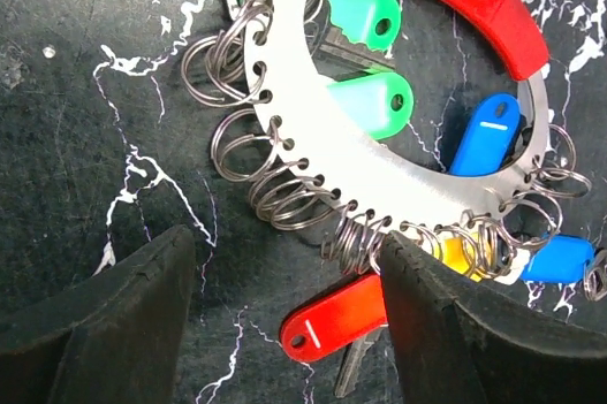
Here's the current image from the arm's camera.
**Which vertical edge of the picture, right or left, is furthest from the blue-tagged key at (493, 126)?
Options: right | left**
left

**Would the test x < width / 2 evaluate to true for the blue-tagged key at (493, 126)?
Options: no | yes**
no

